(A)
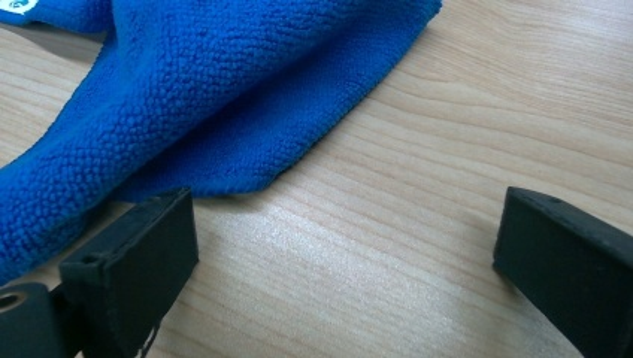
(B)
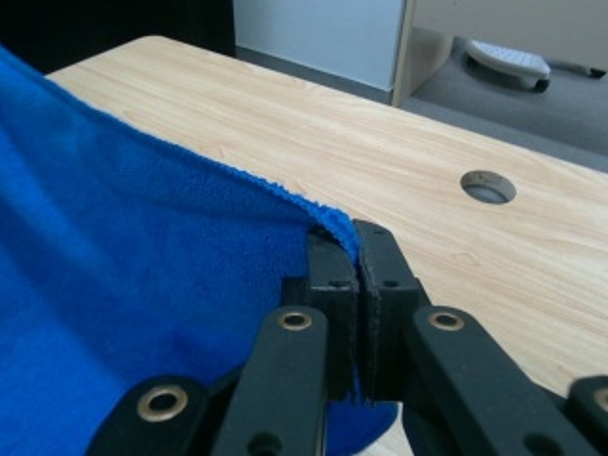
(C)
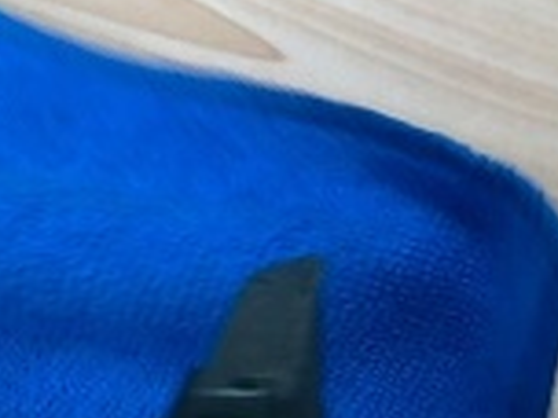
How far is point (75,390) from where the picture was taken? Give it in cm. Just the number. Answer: 12.8
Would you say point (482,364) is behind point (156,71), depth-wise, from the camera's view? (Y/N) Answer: N
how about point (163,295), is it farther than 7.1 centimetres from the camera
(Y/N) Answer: Y
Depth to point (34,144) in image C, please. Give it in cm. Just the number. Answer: 16.8
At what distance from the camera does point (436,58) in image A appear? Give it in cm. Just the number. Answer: 13.5
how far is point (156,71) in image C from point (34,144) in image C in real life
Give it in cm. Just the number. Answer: 2.8
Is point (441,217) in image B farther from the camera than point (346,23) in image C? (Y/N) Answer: Y
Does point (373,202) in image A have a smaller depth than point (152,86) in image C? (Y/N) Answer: Y
